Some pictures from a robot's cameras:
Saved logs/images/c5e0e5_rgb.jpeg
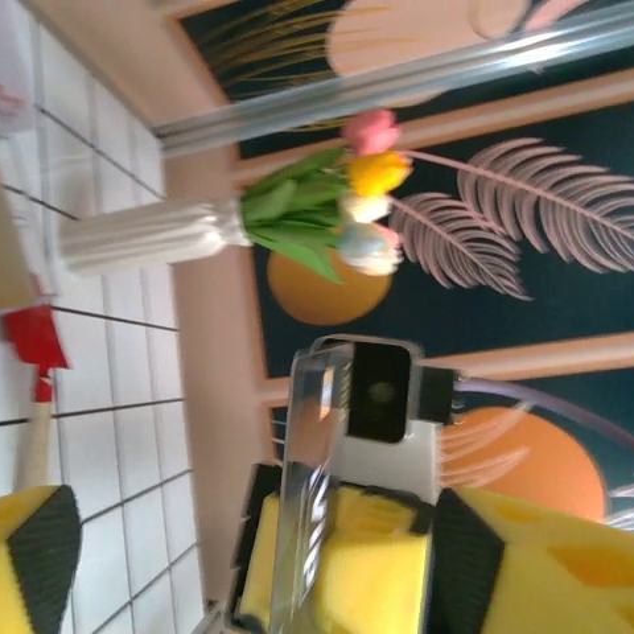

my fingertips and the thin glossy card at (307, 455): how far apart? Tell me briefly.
About 2.3 centimeters straight-line.
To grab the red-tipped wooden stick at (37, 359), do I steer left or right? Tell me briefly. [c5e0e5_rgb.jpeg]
Left, I think.
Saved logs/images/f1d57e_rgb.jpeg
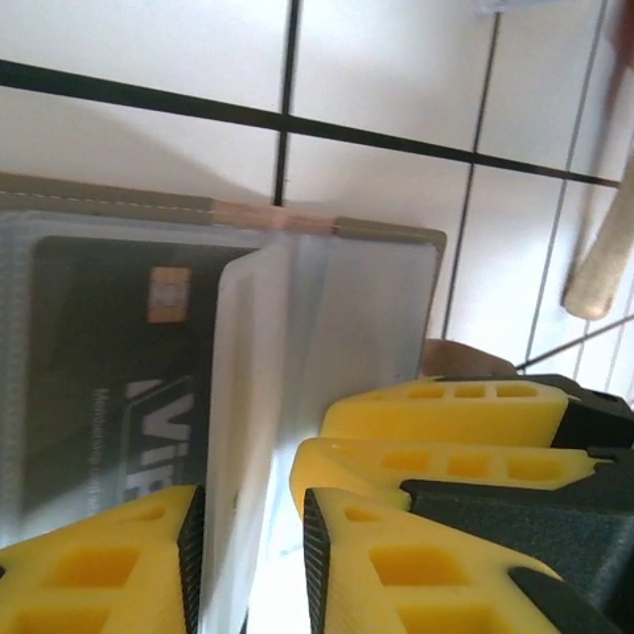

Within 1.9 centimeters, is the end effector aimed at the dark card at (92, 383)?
no
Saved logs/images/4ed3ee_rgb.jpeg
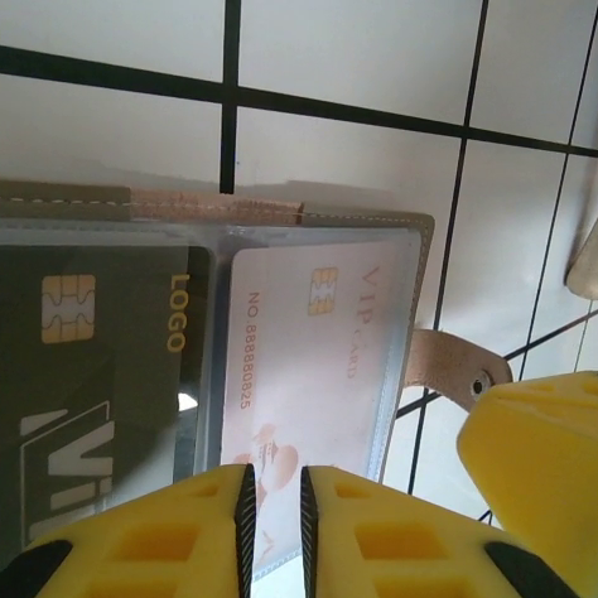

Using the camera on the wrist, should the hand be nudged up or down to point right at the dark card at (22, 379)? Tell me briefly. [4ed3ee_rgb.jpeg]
Up, toward the dark card at (22, 379).
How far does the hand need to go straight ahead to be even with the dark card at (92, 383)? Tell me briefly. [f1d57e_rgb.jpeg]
Estimated 1.5 centimeters.
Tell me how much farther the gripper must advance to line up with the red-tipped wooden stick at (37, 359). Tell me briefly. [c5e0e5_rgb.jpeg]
28.4 centimeters along the approach axis.
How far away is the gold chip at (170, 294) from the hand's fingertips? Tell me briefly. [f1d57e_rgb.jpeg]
Estimated at 4.5 centimeters.
